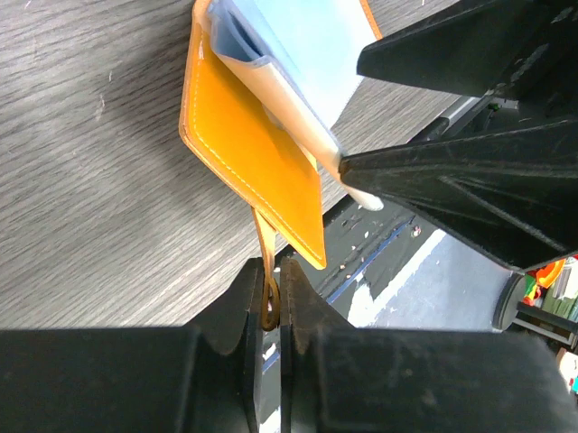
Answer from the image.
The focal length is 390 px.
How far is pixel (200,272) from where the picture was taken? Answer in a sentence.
Measured from the camera, pixel (200,272) is 7.7 in away.
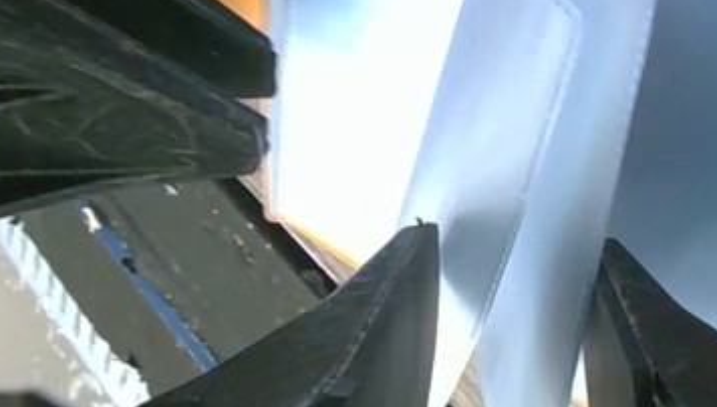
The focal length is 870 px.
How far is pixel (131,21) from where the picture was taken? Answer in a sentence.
Measured from the camera, pixel (131,21) is 6.8 in away.
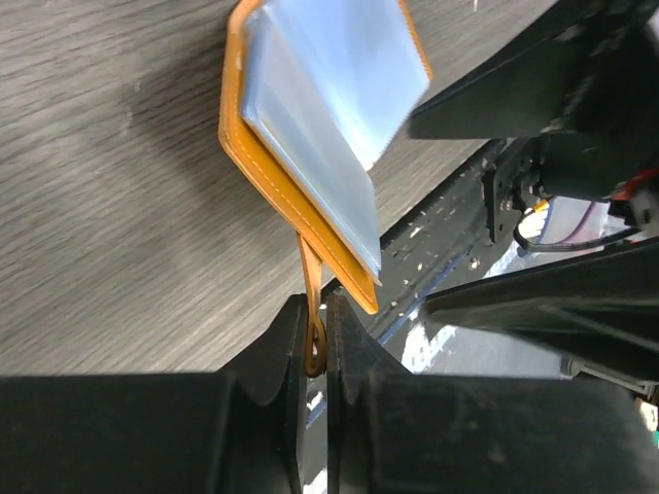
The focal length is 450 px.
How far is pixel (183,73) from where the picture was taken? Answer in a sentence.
Measured from the camera, pixel (183,73) is 6.0 in away.
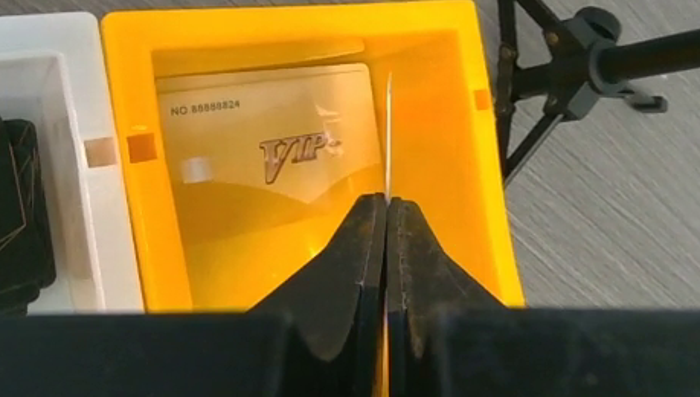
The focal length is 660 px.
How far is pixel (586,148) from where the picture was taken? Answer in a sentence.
Measured from the camera, pixel (586,148) is 13.8 in away.
